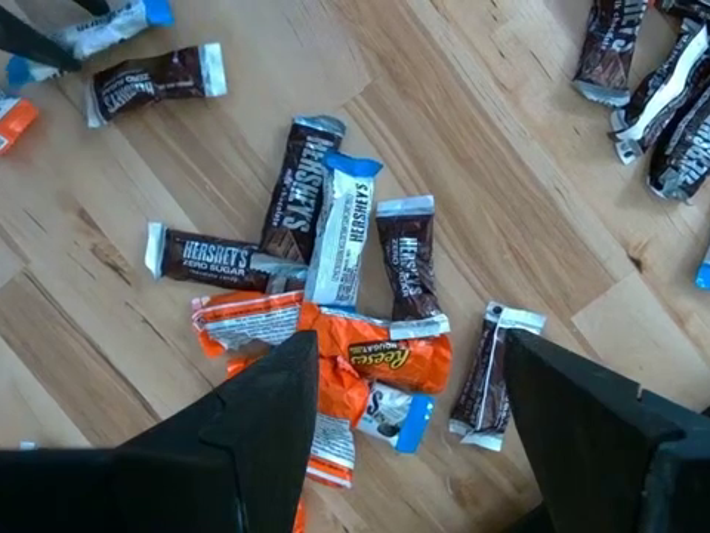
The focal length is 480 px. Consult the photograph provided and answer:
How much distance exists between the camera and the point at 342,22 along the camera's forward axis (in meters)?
0.260

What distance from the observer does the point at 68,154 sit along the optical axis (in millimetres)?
276

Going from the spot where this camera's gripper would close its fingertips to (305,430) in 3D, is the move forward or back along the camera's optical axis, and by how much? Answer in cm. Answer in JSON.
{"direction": "back", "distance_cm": 1.8}

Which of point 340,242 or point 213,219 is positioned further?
point 213,219

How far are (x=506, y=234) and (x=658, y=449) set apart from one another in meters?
0.215

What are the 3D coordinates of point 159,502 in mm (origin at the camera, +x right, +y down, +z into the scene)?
(-17, 20, 42)

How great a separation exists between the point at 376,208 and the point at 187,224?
0.107 m

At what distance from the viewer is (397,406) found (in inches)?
10.27

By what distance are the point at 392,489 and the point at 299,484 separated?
0.212m

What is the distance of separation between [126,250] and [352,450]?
0.170 meters

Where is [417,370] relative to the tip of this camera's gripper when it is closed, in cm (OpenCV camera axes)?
(1.9, 3.7, 15.0)

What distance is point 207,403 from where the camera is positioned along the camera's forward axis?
71mm

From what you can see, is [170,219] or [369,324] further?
[170,219]

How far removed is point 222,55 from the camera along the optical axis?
10.46 inches

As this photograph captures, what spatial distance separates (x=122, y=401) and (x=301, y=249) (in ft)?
0.466

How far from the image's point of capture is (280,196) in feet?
0.845

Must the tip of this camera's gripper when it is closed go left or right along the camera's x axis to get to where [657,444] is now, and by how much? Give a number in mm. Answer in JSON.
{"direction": "right", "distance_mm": 23}

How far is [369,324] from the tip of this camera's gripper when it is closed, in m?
0.146

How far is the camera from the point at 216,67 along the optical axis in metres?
0.256

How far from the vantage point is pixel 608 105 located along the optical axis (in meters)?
0.253

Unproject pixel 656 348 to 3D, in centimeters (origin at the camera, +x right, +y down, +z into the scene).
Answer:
(16.9, 4.6, 26.1)

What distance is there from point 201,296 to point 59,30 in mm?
167

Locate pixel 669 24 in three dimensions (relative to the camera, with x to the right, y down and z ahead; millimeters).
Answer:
(166, -128, 246)

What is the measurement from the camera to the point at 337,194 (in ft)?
0.813
